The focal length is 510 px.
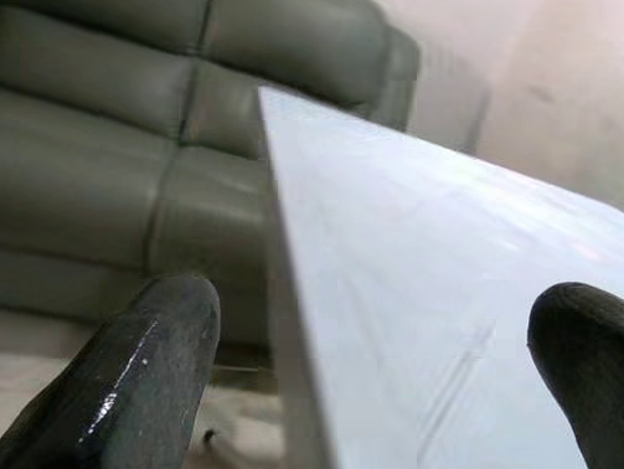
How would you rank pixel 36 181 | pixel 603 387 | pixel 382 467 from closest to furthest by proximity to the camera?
pixel 603 387
pixel 382 467
pixel 36 181

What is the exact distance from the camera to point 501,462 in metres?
0.184

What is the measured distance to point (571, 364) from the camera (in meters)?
0.084

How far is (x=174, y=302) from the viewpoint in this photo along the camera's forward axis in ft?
0.279

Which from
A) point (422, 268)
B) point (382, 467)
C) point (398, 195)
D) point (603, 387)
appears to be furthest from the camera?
point (398, 195)

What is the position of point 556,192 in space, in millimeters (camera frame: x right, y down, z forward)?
(409, -69, 822)

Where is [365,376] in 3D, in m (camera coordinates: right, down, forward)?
(0.022, 0.059, 0.207)

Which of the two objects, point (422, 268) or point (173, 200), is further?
point (173, 200)

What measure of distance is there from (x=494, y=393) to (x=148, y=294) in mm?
190

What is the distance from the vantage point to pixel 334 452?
0.165m

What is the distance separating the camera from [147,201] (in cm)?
93.7

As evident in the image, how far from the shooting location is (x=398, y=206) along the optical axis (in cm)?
46.5

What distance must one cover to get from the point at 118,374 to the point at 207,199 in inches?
37.00

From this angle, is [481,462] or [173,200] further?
[173,200]

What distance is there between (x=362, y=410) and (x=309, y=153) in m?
0.368

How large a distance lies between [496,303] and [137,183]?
2.548 ft

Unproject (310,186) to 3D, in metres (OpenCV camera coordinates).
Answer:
(0.000, -0.040, 0.426)

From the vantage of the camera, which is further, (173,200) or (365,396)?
(173,200)

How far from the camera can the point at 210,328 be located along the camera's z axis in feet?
0.310

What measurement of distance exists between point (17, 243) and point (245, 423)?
0.542 m

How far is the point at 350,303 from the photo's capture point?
26.2 cm

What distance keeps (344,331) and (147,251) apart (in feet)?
2.586

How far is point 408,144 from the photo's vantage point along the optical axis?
73.8 centimetres
